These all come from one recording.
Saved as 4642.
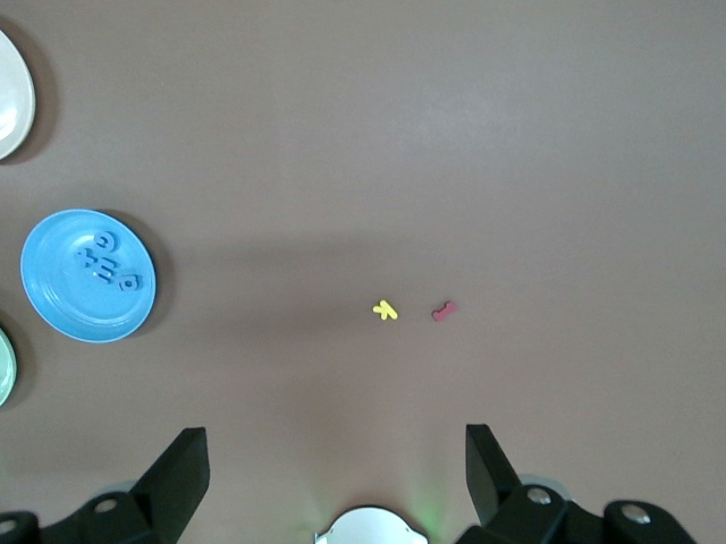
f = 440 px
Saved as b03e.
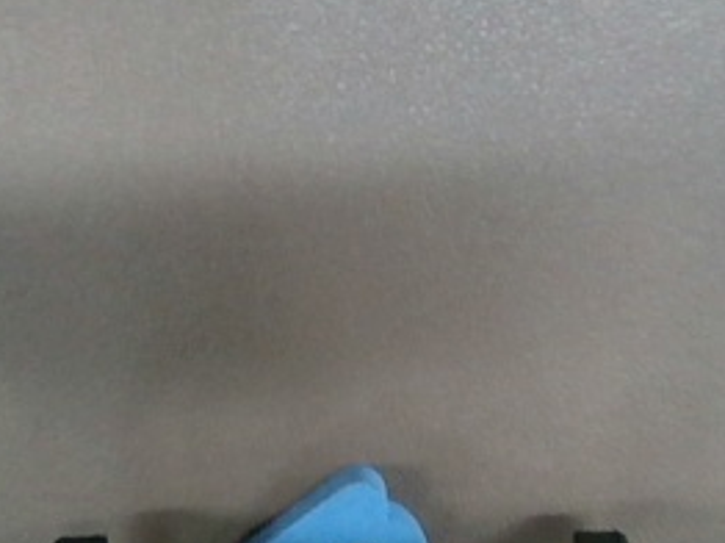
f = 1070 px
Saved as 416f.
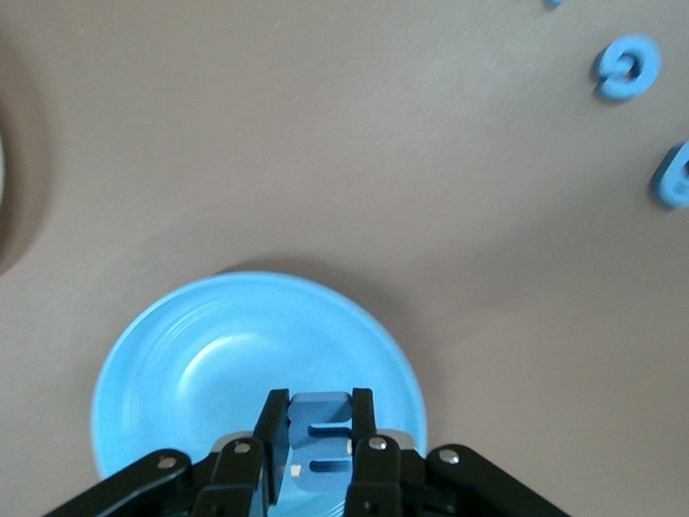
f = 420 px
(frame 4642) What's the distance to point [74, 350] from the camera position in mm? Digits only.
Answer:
683
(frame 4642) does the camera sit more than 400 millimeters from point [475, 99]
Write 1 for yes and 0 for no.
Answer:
1
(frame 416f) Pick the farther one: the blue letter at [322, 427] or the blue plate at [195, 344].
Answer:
blue plate
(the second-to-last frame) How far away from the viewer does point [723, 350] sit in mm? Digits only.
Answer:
156
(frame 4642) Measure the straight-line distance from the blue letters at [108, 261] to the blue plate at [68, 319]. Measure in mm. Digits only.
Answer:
111
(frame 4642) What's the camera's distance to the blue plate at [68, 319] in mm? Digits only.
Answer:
651
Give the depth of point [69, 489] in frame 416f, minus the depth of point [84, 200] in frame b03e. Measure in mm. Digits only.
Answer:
126
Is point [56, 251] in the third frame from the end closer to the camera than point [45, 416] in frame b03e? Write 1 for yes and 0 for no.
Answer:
0
